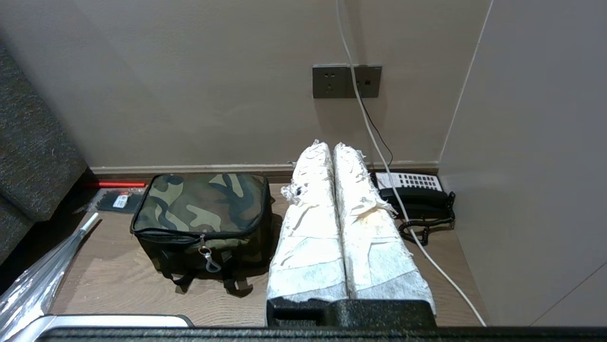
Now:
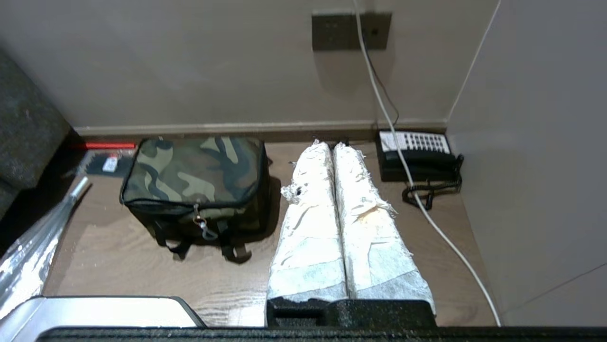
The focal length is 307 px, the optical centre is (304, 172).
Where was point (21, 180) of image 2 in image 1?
[38, 213]
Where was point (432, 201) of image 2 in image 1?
[428, 237]
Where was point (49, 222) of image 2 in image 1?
[57, 254]
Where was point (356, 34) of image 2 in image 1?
[351, 84]
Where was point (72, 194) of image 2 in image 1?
[82, 228]
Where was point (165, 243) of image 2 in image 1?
[169, 274]
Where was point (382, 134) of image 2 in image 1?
[378, 174]
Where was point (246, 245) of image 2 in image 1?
[248, 279]
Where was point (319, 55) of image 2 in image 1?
[319, 102]
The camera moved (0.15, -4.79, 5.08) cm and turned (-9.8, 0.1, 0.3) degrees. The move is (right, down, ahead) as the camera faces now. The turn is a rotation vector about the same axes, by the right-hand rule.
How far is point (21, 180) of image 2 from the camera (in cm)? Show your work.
Same point in image 1: (38, 213)
Lens distortion: small
With the camera's turn undone = (38, 213) rotated by (9.8, -0.1, -0.3) degrees = (39, 162)
Parallax in x = 39 - 21 = 18 px
Pixels from centre = 39 - 304 = -265 px
Depth = (focal length * move right - pixels from centre * move ahead) / parallax = (307 * 0.15 - (-265) * 5.08) / 18 = (46.05 - (-1346.2)) / 18 = 1392.25 / 18 = 77.3 cm
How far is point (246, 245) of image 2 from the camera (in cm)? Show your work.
Same point in image 1: (248, 279)
Lens distortion: small
With the camera's turn undone = (248, 279) rotated by (9.8, -0.1, -0.3) degrees = (250, 223)
Parallax in y = 223 - 245 = -22 px
Pixels from centre = 223 - 172 = 51 px
Depth = (focal length * move down - pixels from centre * move ahead) / parallax = (307 * (-4.79) - 51 * 5.08) / (-22) = (-1470.53 - 259.08) / (-22) = -1729.61 / (-22) = 78.6 cm
